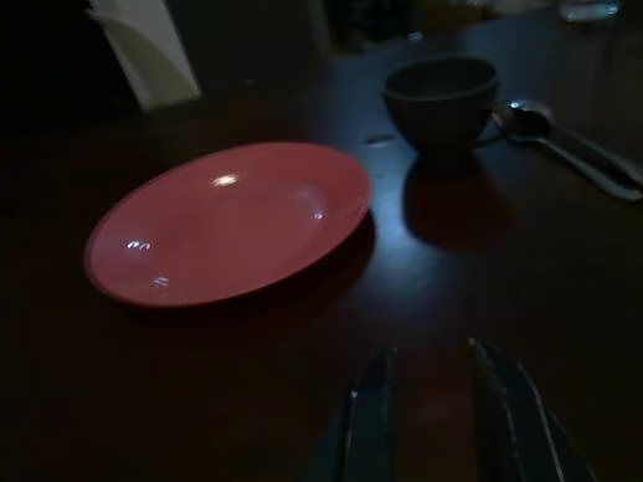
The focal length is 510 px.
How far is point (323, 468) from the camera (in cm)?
7.3
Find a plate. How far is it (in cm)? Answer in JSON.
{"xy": [240, 218], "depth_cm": 41.1}
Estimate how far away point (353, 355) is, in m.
0.29
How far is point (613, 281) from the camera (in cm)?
31.1
